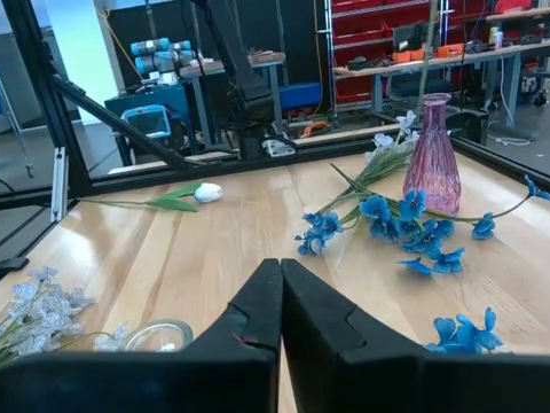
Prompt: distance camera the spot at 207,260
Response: That's 45.4 cm.

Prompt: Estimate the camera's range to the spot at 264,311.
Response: Roughly 7.1 cm.

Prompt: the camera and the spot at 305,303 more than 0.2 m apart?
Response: no

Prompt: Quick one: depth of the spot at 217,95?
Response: The camera is 293.6 cm from the spot at 217,95.

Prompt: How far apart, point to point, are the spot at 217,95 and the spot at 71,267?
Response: Around 265.2 cm, point to point.

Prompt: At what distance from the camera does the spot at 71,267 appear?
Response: About 47.6 cm.

